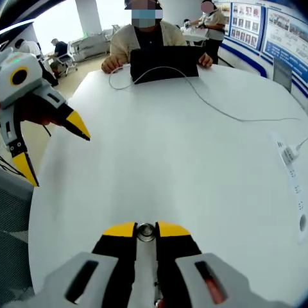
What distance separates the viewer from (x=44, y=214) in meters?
0.167

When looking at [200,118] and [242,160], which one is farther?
[200,118]

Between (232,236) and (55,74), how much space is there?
4166mm

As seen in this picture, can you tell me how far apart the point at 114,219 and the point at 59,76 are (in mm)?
4012

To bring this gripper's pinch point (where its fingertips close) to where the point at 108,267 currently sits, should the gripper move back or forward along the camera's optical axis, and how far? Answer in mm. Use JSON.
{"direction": "back", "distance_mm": 80}

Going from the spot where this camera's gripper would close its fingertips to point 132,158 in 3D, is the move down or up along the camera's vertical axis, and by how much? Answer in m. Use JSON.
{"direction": "up", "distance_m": 0.059}

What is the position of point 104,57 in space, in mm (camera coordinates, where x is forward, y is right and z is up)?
(2920, -1357, 2764)

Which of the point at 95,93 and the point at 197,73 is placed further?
the point at 197,73

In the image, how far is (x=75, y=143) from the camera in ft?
0.823

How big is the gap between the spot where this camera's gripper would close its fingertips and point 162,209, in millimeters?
61

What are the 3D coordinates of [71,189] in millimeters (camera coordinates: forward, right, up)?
(196, -142, -61)

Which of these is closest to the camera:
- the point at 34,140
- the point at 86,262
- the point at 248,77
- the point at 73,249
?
the point at 86,262

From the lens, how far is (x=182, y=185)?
0.653ft

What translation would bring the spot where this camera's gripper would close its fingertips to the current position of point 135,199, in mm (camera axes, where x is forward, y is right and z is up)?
(66, -25, -1)

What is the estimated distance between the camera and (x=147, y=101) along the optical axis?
316 mm

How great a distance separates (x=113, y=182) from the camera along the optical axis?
20.4 centimetres

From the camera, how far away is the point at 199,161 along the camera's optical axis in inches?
8.70

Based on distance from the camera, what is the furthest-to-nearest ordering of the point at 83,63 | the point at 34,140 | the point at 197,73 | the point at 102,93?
the point at 83,63 → the point at 34,140 → the point at 197,73 → the point at 102,93

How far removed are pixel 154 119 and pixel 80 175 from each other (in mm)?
184

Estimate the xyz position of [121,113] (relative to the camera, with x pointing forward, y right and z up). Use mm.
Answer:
(295, -74, 94)

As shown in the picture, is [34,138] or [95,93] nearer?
[95,93]

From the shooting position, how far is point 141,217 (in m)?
0.174

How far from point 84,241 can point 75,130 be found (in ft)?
0.543

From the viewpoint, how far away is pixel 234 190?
7.46 inches

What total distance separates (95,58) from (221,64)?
338.7 cm

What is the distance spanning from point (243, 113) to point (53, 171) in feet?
1.539

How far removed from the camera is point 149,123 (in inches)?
10.72
